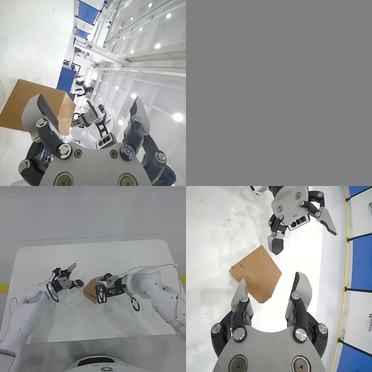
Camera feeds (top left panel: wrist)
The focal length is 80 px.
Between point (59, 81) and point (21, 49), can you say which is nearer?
point (21, 49)

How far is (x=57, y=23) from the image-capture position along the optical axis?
243 mm

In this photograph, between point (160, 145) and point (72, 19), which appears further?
point (160, 145)

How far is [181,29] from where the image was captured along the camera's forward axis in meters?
3.742

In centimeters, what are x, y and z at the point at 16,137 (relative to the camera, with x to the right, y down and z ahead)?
(-18.4, 10.7, 19.2)

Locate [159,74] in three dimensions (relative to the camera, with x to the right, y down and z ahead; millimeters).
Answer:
(5079, -1416, 6154)

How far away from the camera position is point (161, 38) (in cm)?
485.6

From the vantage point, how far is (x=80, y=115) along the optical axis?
0.924ft

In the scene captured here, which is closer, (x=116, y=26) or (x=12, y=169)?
(x=12, y=169)

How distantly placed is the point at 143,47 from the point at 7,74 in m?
7.834

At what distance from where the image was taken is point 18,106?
13.4cm

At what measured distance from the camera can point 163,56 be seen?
201.40 inches

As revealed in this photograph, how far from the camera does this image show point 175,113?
5.317 metres

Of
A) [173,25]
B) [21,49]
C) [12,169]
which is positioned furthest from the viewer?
[173,25]

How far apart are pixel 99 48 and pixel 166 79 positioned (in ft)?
19.075

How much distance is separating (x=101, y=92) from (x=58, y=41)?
31.716 feet

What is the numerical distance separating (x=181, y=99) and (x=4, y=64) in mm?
7829

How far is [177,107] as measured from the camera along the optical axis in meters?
5.237

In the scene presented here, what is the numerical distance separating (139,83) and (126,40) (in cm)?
423.7

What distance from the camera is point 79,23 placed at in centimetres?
471.5

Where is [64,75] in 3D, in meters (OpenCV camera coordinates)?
(-0.373, -0.239, 1.128)

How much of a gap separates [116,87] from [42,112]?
897.2 cm

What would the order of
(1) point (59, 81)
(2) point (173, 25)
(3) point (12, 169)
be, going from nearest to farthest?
(3) point (12, 169) → (1) point (59, 81) → (2) point (173, 25)
